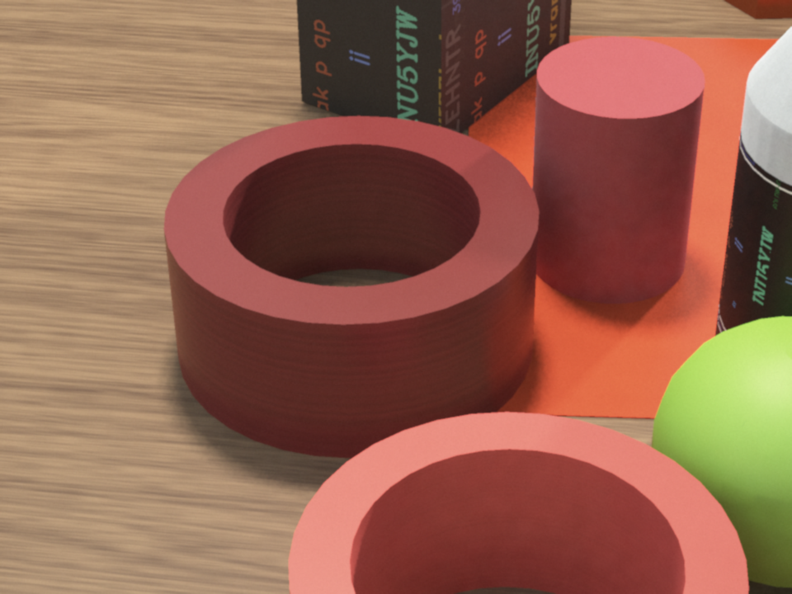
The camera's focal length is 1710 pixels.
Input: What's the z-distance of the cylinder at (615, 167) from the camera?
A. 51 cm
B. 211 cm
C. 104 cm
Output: A
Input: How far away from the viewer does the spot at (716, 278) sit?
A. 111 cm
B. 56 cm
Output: B
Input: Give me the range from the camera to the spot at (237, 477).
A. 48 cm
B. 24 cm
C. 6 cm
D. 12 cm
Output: A
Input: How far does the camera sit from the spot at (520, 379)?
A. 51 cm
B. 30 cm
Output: A
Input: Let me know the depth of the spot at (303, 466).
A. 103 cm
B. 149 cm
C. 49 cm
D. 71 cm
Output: C
